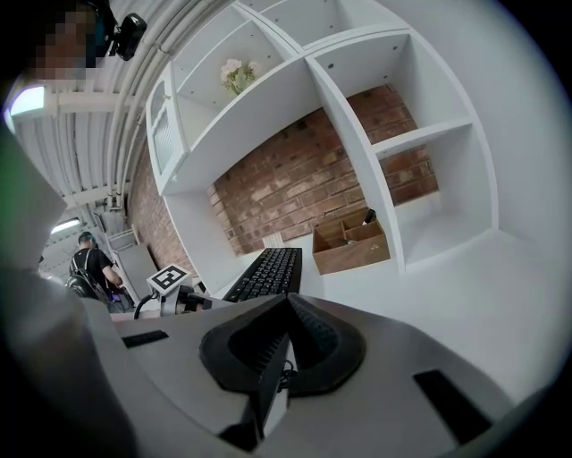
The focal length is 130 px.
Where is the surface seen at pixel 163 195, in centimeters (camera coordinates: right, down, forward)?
(-55.5, -14.7, 47.0)

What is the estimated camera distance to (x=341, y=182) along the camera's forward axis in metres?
0.501

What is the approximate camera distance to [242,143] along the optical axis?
446mm

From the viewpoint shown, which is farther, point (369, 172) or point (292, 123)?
point (292, 123)

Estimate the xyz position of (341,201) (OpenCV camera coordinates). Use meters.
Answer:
(0.223, -0.108, 0.523)

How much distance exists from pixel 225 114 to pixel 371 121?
1.663 feet

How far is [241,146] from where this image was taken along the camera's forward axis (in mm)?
459

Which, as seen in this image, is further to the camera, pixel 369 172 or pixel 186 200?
pixel 186 200

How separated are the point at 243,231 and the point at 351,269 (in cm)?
61.0

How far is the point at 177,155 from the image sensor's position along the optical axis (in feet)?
1.129

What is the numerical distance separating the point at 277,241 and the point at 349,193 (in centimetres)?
35.2

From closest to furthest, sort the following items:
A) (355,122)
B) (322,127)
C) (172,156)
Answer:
1. (355,122)
2. (172,156)
3. (322,127)

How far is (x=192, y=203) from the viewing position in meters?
0.594

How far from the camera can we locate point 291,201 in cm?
60.2

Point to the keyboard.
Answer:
(264, 273)

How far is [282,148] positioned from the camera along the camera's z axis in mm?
543

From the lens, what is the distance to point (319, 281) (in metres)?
0.356

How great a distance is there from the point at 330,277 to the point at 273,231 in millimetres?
402
